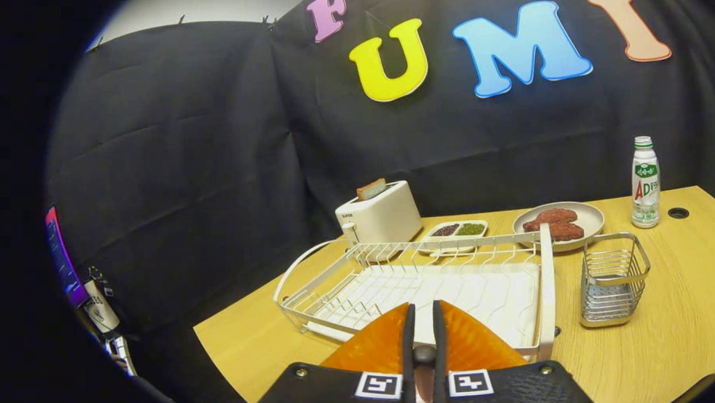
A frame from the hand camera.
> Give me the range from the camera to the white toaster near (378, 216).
About 23 inches.
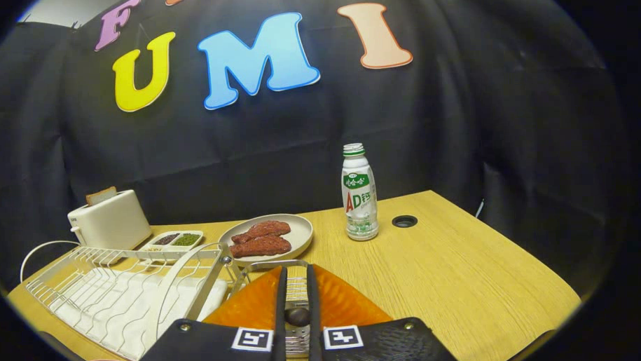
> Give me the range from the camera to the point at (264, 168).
About 23 inches.
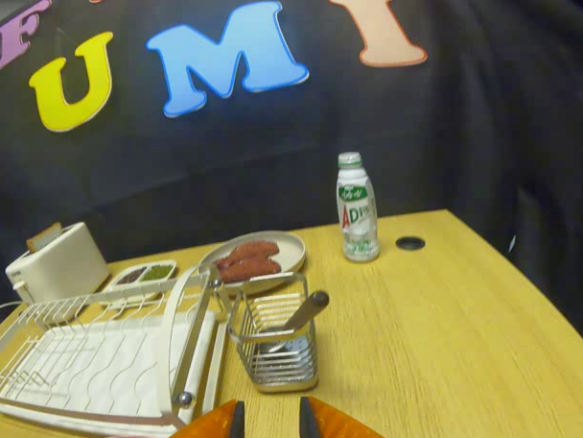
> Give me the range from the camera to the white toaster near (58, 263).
About 19 inches.
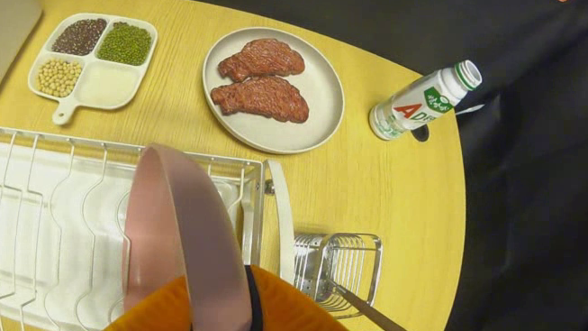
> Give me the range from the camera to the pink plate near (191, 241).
About 4 inches.
